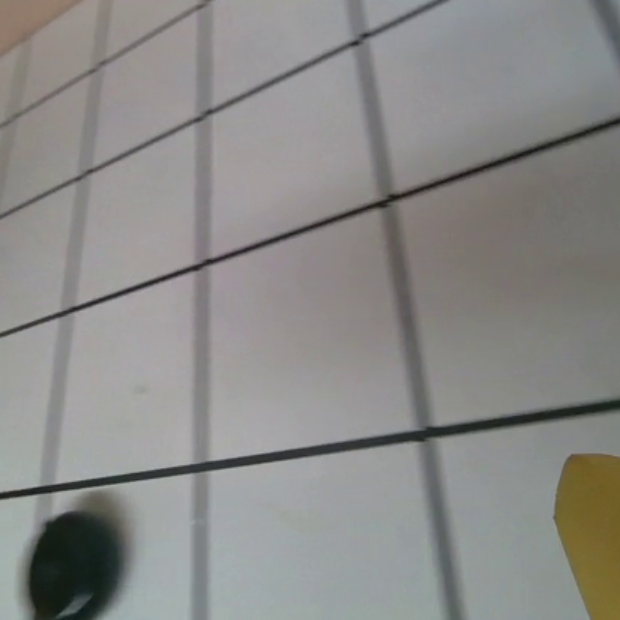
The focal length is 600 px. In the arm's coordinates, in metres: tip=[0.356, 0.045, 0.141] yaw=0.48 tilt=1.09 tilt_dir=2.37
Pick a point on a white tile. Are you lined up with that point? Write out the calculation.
White tile: at (290, 147)
Where the gripper would land, going straight down: (476, 557)
Offset right in the image ≈ -0.051 m
Offset up in the image ≈ 0.192 m
Image right, in the arm's axes = (cos(yaw), sin(yaw)) = (cos(0.48), sin(0.48)) = (0.887, 0.462)
Image up, in the arm's axes = (-sin(yaw), cos(yaw)) = (-0.462, 0.887)
Move = offset right × image right + offset up × image up = -0.051 × (0.887, 0.462) + 0.192 × (-0.462, 0.887) = (-0.134, 0.147) m
New position = tip + move = (0.356, 0.045) + (-0.134, 0.147) = (0.222, 0.192) m
Length of the move = √((-0.134)² + 0.147²) = 0.199 m
Lined up (within 0.02 m)? 0.199 ≥ 0.02, so no
